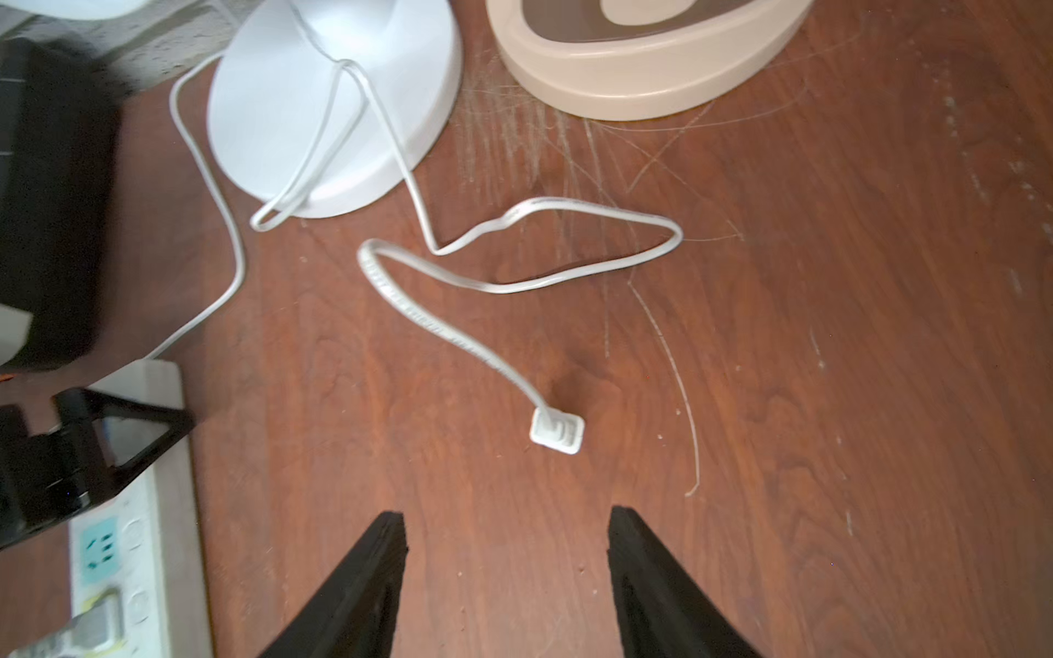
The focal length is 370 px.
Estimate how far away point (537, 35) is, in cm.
23.2
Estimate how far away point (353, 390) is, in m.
0.26
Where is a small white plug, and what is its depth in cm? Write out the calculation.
Location: (557, 435)
Edges: (532, 421), (582, 438)
Apparent span = sqrt((582 - 532)^2 + (438 - 421)^2) = 53 px
Real span: about 3.1 cm
Distance from the camera = focal length * real span / apparent span = 370 * 3.1 / 53 = 21.6 cm
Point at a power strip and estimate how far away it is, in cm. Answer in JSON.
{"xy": [133, 540], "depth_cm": 24.6}
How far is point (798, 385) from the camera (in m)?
0.19
